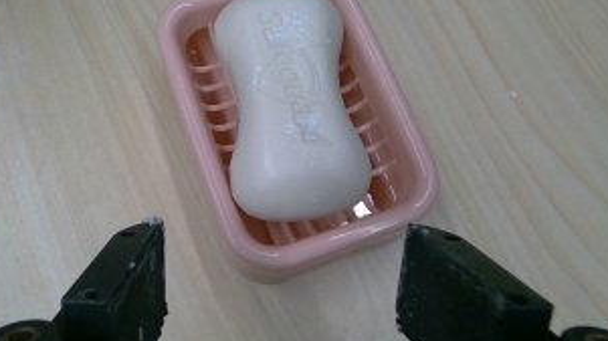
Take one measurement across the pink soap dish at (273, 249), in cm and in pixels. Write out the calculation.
True span ≈ 8.4 cm
Edge pixels: (194, 150), (397, 82)
Span in the image = √((397 − 194)² + (150 − 82)²) = 214 px
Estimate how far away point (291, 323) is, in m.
0.183
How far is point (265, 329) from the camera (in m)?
0.182
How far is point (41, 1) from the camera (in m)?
0.221
